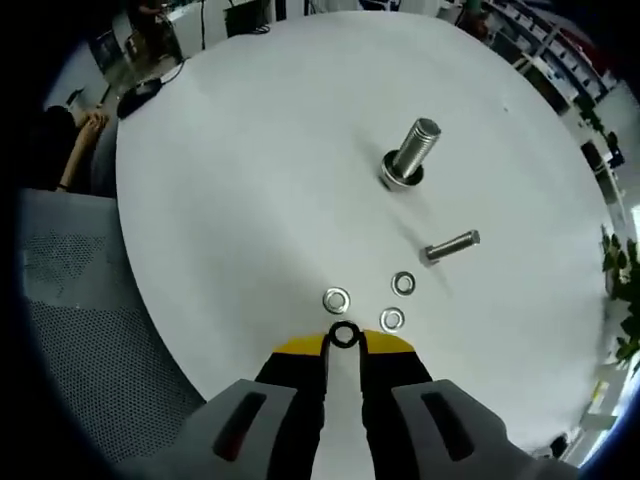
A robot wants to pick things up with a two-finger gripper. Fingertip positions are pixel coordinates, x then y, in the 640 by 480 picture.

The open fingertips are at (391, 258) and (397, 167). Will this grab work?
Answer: No

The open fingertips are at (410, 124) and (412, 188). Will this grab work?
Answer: Yes

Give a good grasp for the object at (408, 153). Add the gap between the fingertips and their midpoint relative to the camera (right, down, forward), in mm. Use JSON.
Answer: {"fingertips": [[378, 155], [442, 156]], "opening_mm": 55, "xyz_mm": [56, -60, 139]}

